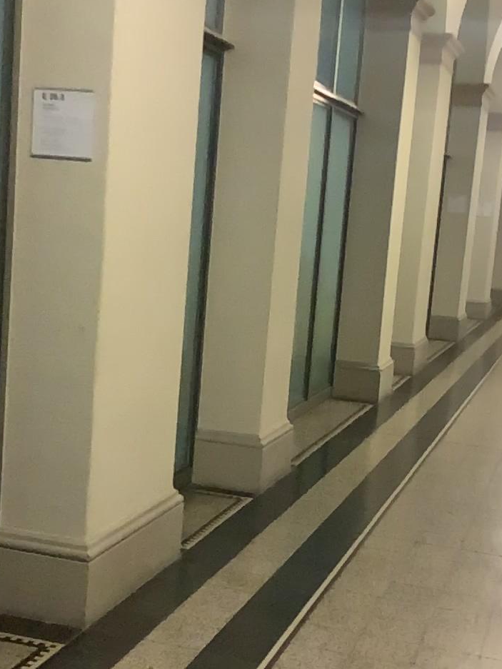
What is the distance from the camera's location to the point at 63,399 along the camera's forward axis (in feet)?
12.5

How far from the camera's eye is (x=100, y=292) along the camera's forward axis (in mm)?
3759

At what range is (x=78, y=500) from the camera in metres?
3.81

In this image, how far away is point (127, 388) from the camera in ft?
13.0

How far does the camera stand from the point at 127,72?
12.0 feet
